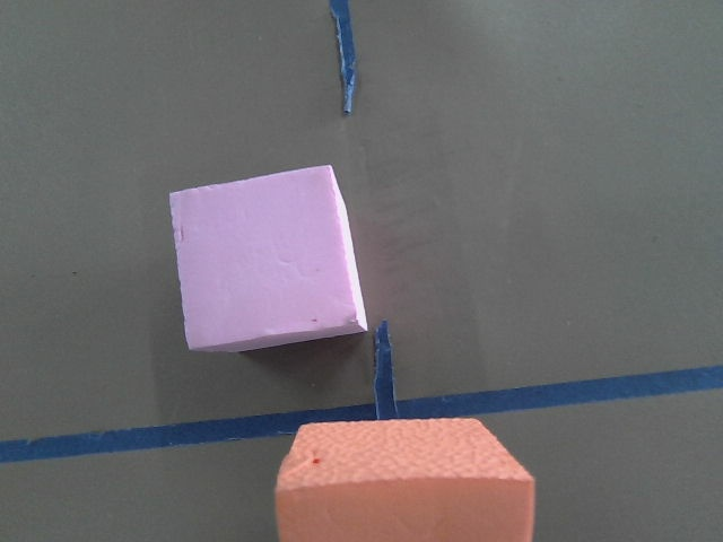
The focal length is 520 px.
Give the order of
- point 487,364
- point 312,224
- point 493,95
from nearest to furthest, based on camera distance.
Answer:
point 312,224
point 487,364
point 493,95

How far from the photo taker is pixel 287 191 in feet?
0.640

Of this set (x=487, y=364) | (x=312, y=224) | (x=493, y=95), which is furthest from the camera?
(x=493, y=95)

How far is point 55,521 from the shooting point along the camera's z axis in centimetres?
23.7

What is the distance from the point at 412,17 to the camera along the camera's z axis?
0.885 ft

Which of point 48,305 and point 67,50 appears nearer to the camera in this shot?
point 48,305

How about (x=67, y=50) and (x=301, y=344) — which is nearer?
(x=301, y=344)

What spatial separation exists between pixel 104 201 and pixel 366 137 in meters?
0.135

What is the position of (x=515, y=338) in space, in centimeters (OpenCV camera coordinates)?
(7.0, 3.0, 23.9)

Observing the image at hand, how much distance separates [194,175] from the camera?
26.2cm

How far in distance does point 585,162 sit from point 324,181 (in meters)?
0.135

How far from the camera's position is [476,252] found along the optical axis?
24.7 centimetres

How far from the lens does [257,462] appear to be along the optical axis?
0.774 ft

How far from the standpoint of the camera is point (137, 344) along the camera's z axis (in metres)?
0.249

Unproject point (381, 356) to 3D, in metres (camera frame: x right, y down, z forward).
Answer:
(0.009, 0.038, 0.241)

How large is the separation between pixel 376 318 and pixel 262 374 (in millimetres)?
59

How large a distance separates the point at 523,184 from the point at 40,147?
24.5 cm

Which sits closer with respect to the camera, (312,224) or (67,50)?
(312,224)

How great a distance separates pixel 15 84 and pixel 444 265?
0.244 meters

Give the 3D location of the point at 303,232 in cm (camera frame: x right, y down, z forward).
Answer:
(-2.1, -1.5, 19.2)

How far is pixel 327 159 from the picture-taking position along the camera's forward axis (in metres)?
0.259

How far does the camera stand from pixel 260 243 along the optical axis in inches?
7.56

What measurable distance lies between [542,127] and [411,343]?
12.4cm
